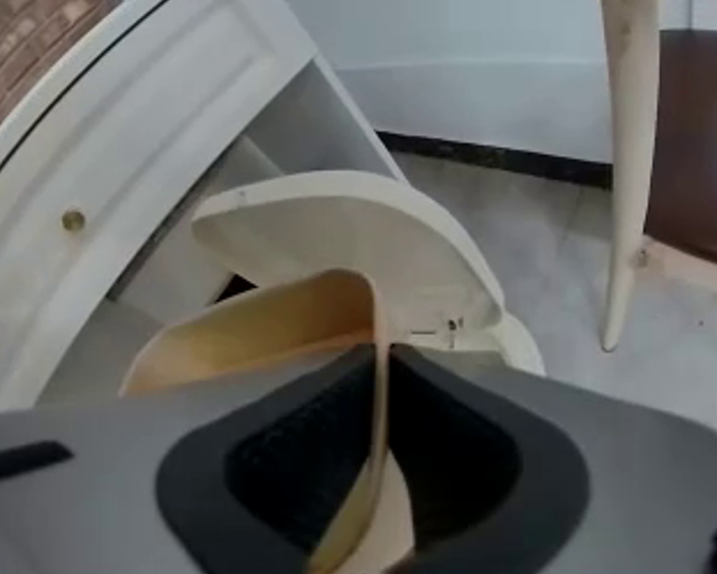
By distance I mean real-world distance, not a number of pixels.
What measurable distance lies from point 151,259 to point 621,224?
103.7cm

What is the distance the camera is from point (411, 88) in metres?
0.758

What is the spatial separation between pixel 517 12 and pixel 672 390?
69.0 centimetres

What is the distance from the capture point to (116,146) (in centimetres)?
26.0

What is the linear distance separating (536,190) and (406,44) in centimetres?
46.7

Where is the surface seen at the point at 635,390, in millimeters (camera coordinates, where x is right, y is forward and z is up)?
(454, 513, -208)

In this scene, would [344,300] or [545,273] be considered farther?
[545,273]

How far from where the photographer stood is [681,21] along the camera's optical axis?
258mm

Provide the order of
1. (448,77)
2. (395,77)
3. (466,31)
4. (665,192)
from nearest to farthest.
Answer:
(665,192) → (466,31) → (448,77) → (395,77)

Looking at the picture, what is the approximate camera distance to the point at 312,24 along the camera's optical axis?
0.739 metres

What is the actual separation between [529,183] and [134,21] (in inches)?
33.13

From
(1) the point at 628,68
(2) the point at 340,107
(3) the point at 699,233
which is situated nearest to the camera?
(1) the point at 628,68

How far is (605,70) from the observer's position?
1.343 ft

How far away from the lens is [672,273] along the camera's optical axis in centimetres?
25.2

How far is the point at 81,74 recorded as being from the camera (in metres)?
0.213

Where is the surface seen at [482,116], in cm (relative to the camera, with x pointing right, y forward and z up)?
(29.1, 69.9, 38.0)

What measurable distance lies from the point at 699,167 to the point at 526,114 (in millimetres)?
457

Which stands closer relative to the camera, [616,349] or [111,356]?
[616,349]

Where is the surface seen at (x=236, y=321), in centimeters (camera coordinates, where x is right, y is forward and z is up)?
(-5.7, 16.7, -1.8)

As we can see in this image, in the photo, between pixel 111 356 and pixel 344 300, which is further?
pixel 111 356

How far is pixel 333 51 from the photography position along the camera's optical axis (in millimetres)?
799

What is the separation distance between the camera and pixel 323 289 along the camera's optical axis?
15.0cm

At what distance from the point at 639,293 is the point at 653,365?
0.134 metres
